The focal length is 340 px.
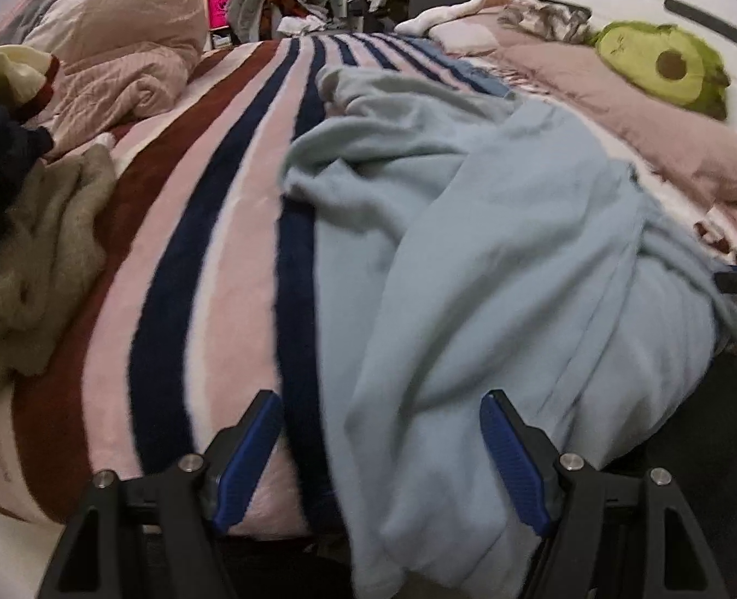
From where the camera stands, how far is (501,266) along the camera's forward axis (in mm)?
139

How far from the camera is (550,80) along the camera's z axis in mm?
502

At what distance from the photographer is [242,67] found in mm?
605

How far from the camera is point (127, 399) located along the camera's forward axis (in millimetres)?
118

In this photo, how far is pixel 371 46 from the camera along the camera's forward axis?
0.753 metres

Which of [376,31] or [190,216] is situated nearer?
[190,216]

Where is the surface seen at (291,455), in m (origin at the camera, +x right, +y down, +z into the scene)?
(-0.031, 0.061, 0.119)

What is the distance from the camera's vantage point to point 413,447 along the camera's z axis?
0.378 feet

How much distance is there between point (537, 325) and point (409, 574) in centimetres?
12.2

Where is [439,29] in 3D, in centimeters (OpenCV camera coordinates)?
(22.1, -88.2, 81.3)

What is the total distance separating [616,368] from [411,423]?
0.355ft

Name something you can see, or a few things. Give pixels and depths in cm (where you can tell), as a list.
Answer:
- avocado cushion (668, 69)
- striped blanket (204, 243): 17.6 cm
- light blue garment (492, 243): 14.1 cm

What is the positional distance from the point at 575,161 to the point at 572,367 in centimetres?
14.6

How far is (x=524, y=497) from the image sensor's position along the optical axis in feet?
0.232

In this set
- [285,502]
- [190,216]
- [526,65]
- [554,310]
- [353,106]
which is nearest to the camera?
[285,502]

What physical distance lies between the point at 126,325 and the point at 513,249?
0.632 ft

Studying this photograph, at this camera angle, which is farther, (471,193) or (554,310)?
(471,193)

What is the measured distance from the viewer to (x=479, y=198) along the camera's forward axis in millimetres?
168
